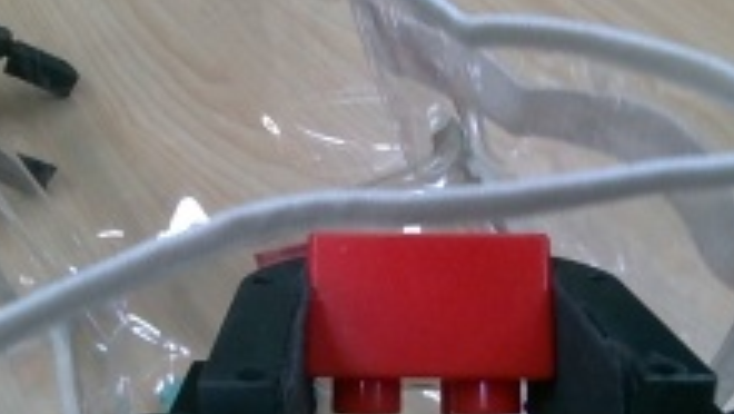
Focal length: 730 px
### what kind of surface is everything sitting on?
light wood-grain surface

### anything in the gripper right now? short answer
yes, a red brick

### Which is further into the scene, the red brick @ (425, 305) or pixel (241, 51)? Reply in plain English.
It's pixel (241, 51).

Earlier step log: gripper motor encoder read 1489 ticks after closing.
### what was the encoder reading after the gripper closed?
1489 ticks

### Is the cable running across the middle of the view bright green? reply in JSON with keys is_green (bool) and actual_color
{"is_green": false, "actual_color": "white/light grey"}

